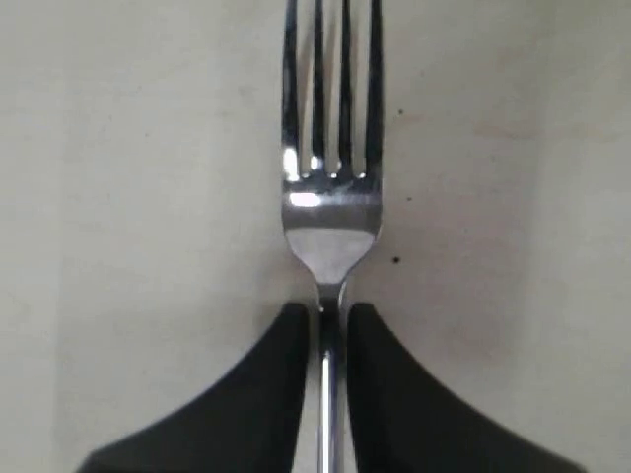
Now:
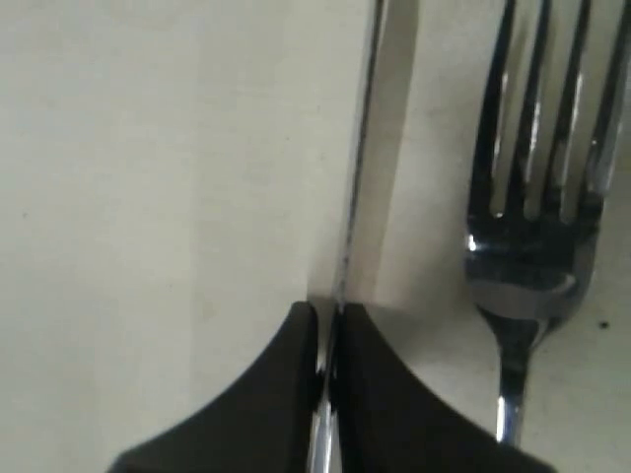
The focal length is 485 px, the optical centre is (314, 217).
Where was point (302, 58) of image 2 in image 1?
[121, 43]
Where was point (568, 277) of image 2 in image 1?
[365, 217]
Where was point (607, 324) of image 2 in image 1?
[398, 259]
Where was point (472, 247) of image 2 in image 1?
[288, 202]
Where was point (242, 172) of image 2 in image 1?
[61, 157]
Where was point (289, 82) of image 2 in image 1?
[109, 65]
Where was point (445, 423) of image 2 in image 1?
on the gripper
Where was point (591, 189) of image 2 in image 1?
[372, 143]
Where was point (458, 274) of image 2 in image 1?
[279, 233]
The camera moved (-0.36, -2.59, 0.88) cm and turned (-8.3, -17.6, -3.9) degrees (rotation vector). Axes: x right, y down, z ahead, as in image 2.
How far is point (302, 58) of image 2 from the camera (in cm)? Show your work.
In image 1: (121, 43)
Lens distortion: small
Corrected for the turn = (121, 43) rotated by (8.3, 17.6, 3.9) degrees = (287, -34)
Shift in y = -34 - 58 = -92 px
Pixels from centre = -34 - 217 = -251 px
Depth = (focal length * move down - pixels from centre * move ahead) / shift = (485 * (-2.59) - (-251) * 0.88) / (-92) = (-1256.15 - (-220.88)) / (-92) = -1035.27 / (-92) = 11.3 cm
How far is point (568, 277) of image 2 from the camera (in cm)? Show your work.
In image 1: (365, 217)
Lens distortion: small
Corrected for the turn = (365, 217) rotated by (8.3, 17.6, 3.9) degrees = (530, 152)
Shift in y = 152 - 277 = -125 px
Pixels from centre = 152 - 217 = -65 px
Depth = (focal length * move down - pixels from centre * move ahead) / shift = (485 * (-2.59) - (-65) * 0.88) / (-125) = (-1256.15 - (-57.2)) / (-125) = -1198.95 / (-125) = 9.6 cm
